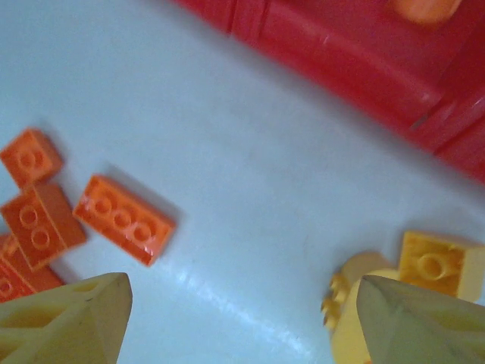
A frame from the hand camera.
<question>Q: lateral offset of the yellow brick @ (433, 265) from the end effector's fingertips. A rough figure will do.</question>
<answer>101 millimetres to the right</answer>
<question>Give the along-axis distance from the fingertip plane to the yellow brick @ (433, 265). A rough figure will do.</question>
<answer>54 millimetres</answer>
